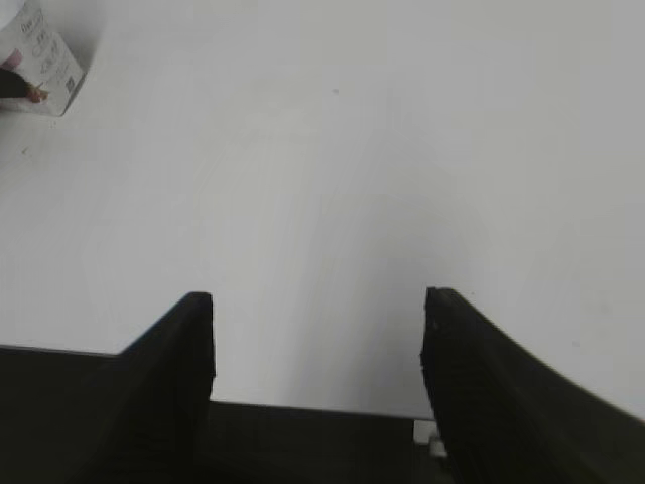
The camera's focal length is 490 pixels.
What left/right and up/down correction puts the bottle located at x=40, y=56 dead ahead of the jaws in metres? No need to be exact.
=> Left by 0.20 meters; up by 0.03 meters
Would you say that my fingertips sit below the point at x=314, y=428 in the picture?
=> No
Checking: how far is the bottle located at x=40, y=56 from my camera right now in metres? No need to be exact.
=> ~0.38 meters
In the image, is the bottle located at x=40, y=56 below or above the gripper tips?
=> Above
